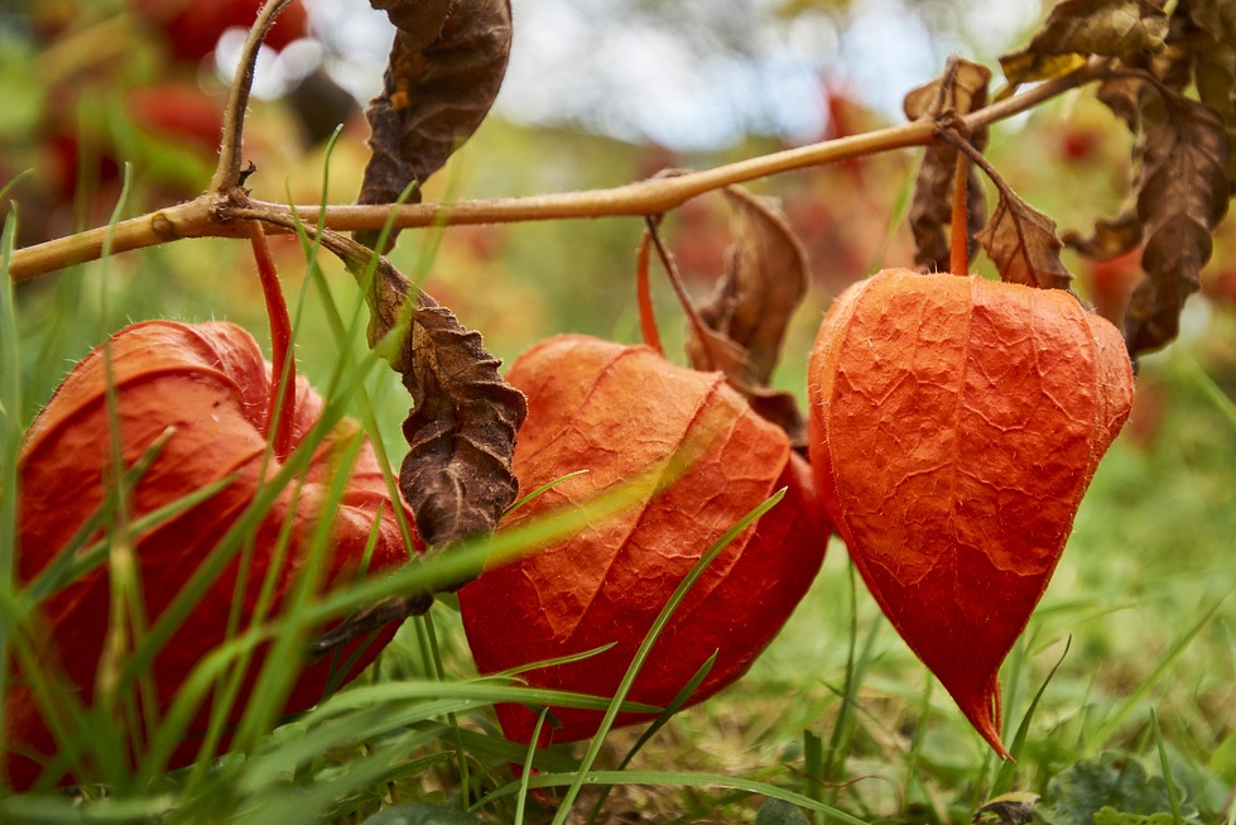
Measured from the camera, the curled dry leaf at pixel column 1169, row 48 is 0.21 meters away.
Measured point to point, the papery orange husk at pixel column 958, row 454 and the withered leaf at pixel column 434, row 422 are 0.06 meters apart.
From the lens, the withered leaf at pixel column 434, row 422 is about 0.17 meters away.
